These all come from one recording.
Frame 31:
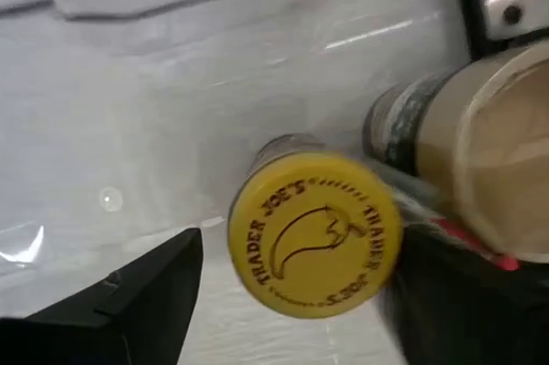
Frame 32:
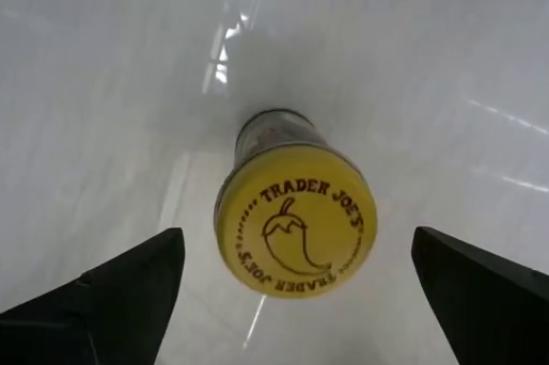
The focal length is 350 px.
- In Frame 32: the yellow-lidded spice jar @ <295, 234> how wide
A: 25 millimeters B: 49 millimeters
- B
